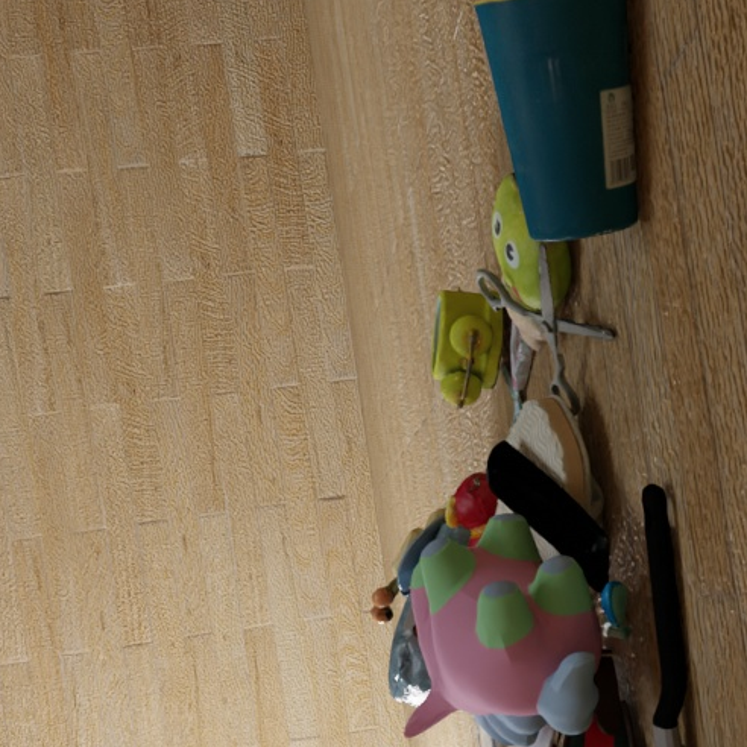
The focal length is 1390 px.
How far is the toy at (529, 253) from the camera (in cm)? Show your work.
Endpoints: (502, 177), (542, 310)
True span: about 9.2 cm
Span in pixels = sqrt((542 - 502)^2 + (310 - 177)^2) = 139 px
Distance from the camera = focal length * true span / span in pixels = 1390 * 9.2 / 139 = 92.0 cm
